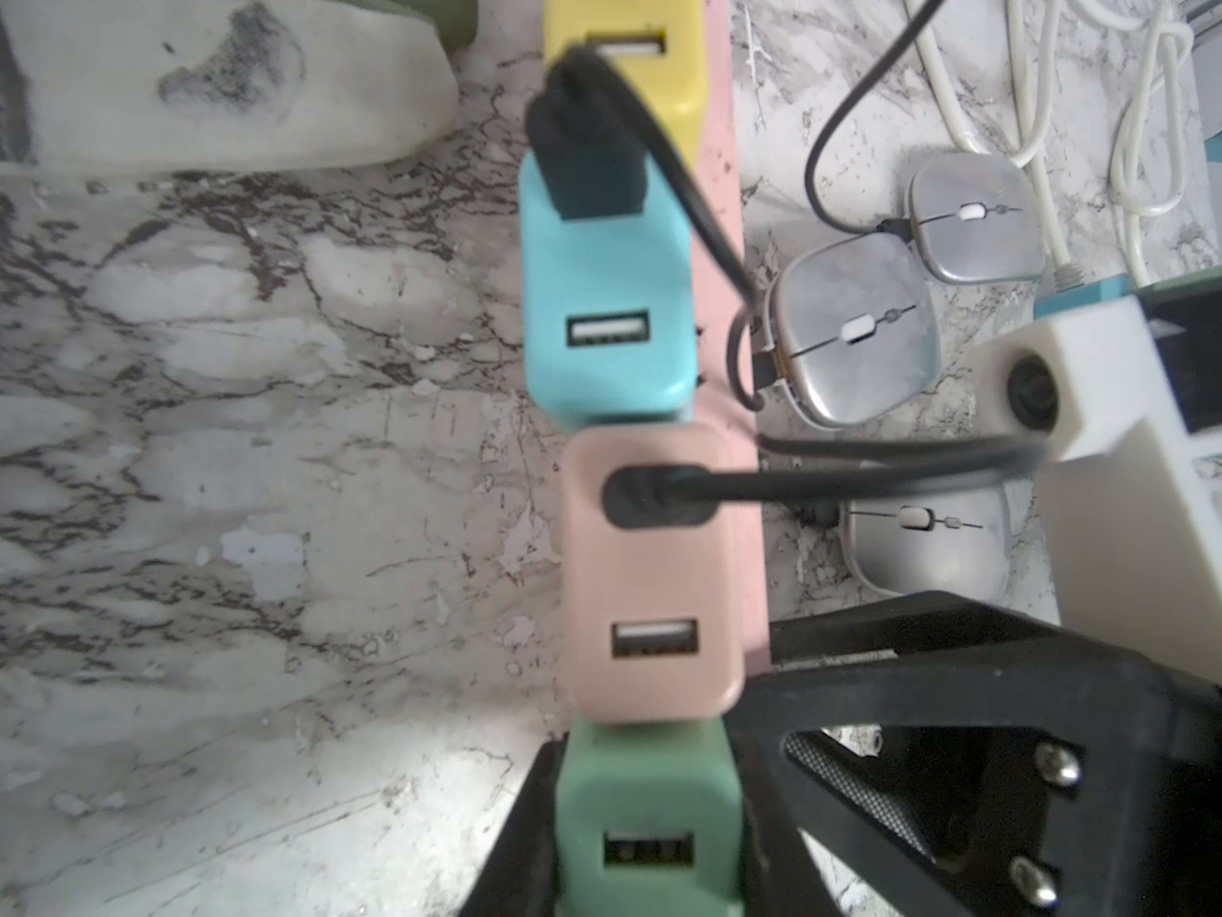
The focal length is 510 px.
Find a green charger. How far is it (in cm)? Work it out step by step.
Location: (649, 794)
Edges: (555, 817), (742, 817)
Apparent size = 742 - 555 = 187 px
Physical size ~ 2.4 cm
Distance from the camera = focal length * physical size / apparent size = 510 * 2.4 / 187 = 6.5 cm
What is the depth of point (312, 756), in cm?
11.4
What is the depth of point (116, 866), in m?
0.098
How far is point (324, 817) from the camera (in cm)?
11.4
